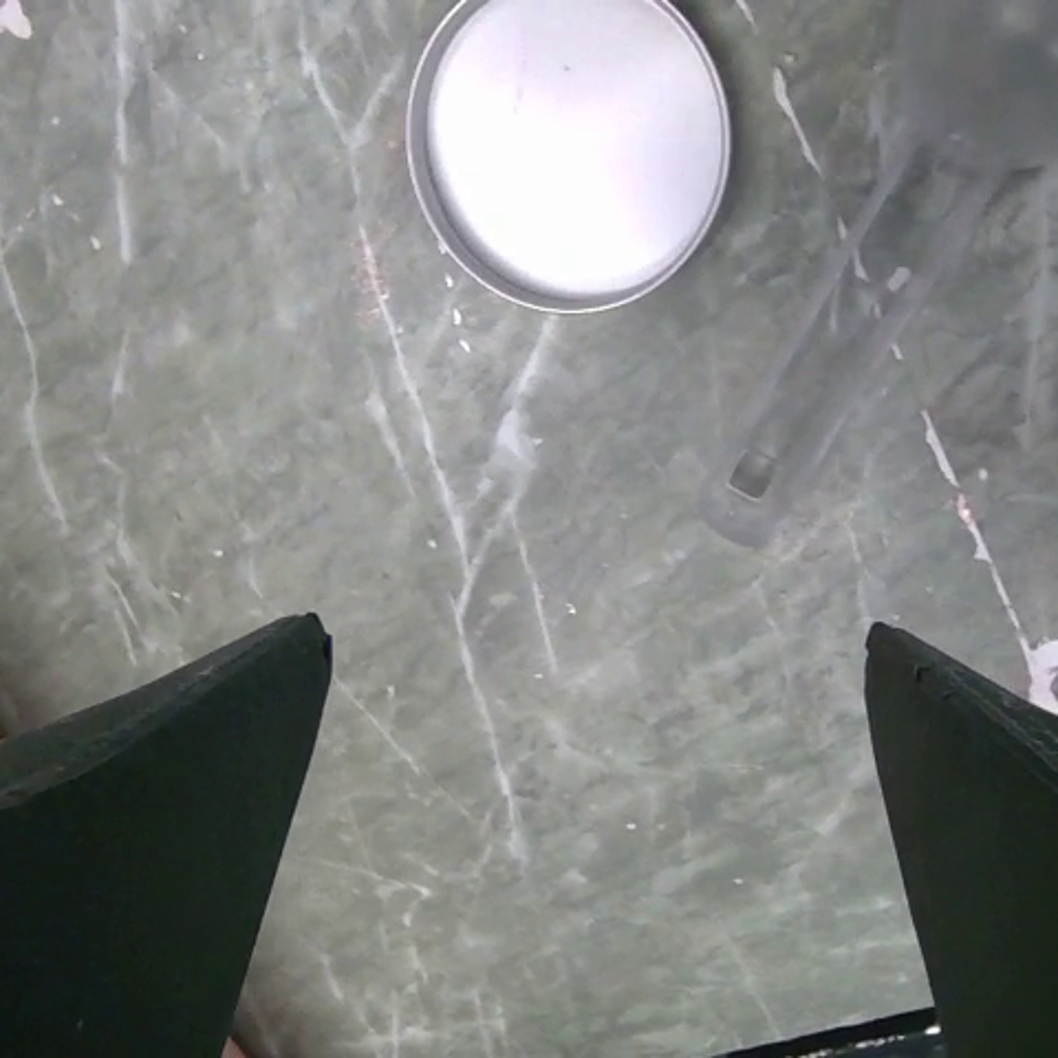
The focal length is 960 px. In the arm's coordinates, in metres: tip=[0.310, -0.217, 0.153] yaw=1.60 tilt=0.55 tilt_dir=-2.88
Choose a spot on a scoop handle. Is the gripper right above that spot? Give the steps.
Scoop handle: at (765, 472)
Spot straight below the gripper: (680, 427)
Error right in the picture ≈ 0.026 m
Error up in the picture ≈ -0.013 m
Picture right, in the arm's axes = (cos(yaw), sin(yaw)) = (cos(1.60), sin(1.60)) = (-0.029, 1.000)
Picture up, in the arm's axes = (-sin(yaw), cos(yaw)) = (-1.000, -0.029)
Move = error right × picture right + error up × picture up = 0.026 × (-0.029, 1.000) + (-0.013) × (-1.000, -0.029) = (0.012, 0.026) m
Goal = tip + move = (0.310, -0.217) + (0.012, 0.026) = (0.322, -0.191) m
Distance to move = √(0.012² + 0.026²) = 0.029 m
Lined up (within 0.02 m)? 0.029 ≥ 0.02, so no
